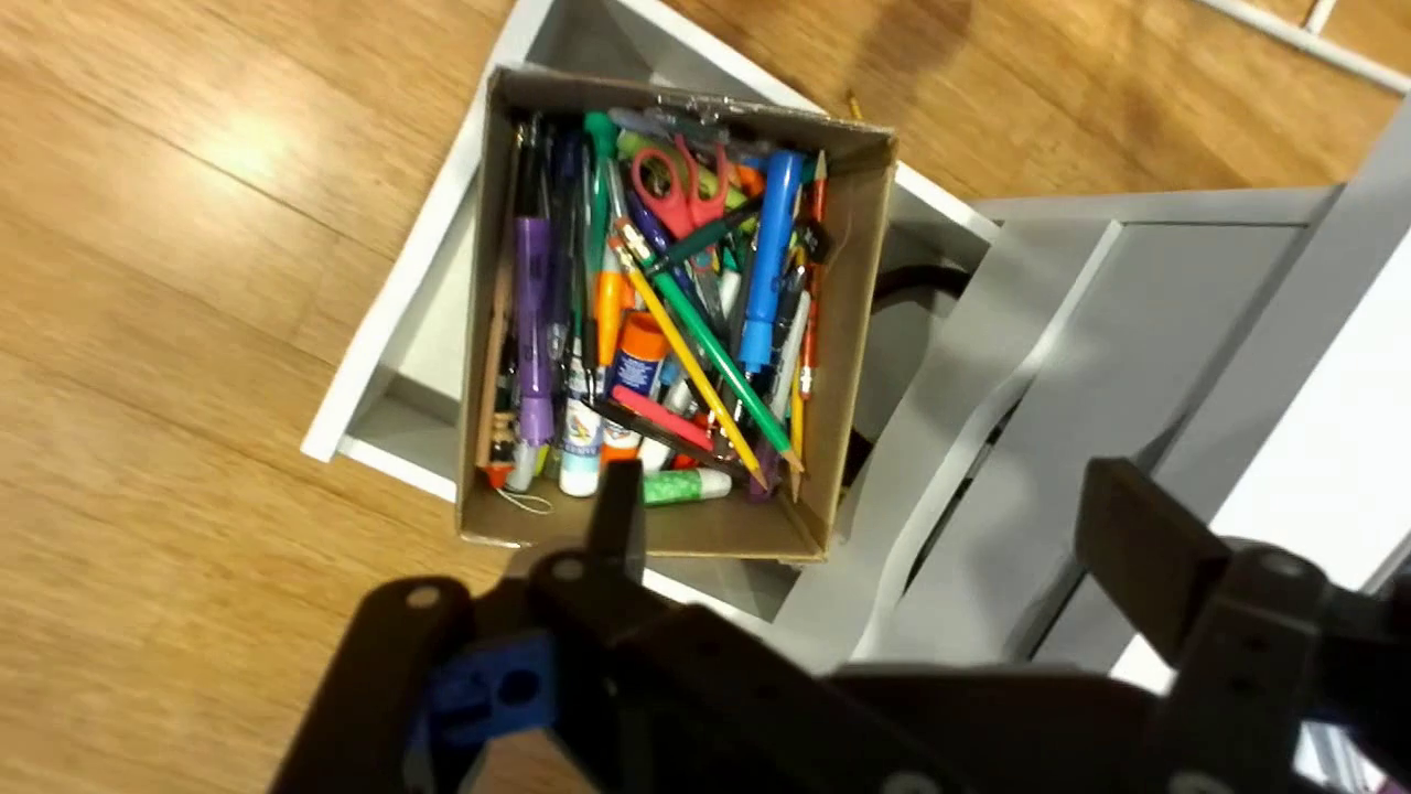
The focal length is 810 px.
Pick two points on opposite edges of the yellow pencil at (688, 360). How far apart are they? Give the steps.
Physical span ~ 17.8 cm
Opposite edges: (612, 237), (767, 488)
Span in the image = sqrt((767 - 612)**2 + (488 - 237)**2) = 295 px
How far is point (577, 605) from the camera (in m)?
0.107
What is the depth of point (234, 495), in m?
0.926
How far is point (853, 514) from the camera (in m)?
0.510
